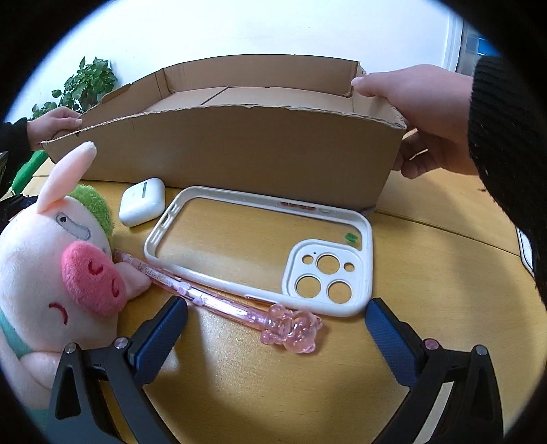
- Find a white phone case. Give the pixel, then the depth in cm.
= 267,253, 14 cm
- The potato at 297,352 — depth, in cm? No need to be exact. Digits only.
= Not in the image
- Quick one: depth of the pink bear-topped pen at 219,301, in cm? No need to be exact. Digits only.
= 11
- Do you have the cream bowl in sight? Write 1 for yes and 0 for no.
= 0
